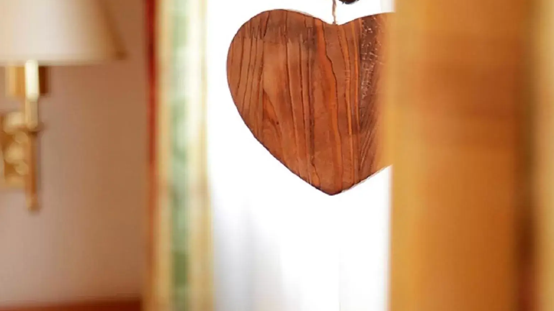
**Kindly provide the distance between the spot at pixel 509,118 and the wooden heart ornament located at 313,93.
[A] 24.8 centimeters
[B] 14.9 centimeters
[C] 41.1 centimeters**
A

**Which is closer: the wooden heart ornament, the brass fixture base located at 18,137?
[A] the wooden heart ornament
[B] the brass fixture base**
A

**The brass fixture base located at 18,137 and the spot at pixel 494,183: distance?
[A] 53.2 centimeters
[B] 31.2 centimeters
[C] 90.7 centimeters**
C

**Could you figure out which of the spot at pixel 494,183 and the spot at pixel 365,149 is farther away?
[A] the spot at pixel 494,183
[B] the spot at pixel 365,149**
B

**Determine whether the spot at pixel 54,208 is positioned farther from the camera than the spot at pixel 509,118.
[A] Yes
[B] No**
A

